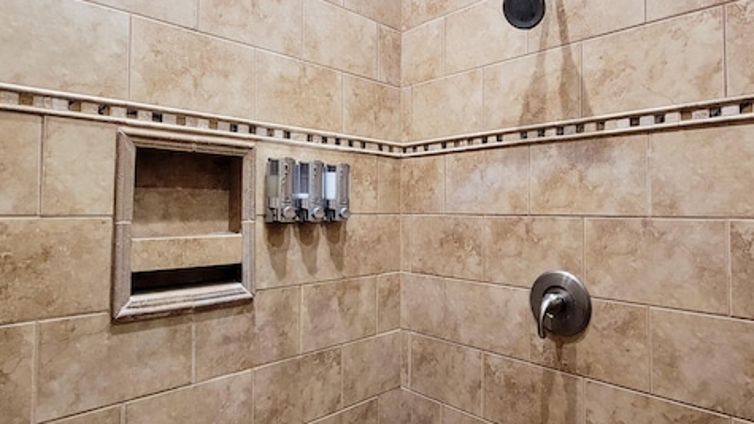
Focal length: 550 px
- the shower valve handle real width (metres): 0.16
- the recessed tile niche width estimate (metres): 0.31
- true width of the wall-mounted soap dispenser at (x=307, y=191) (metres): 0.20
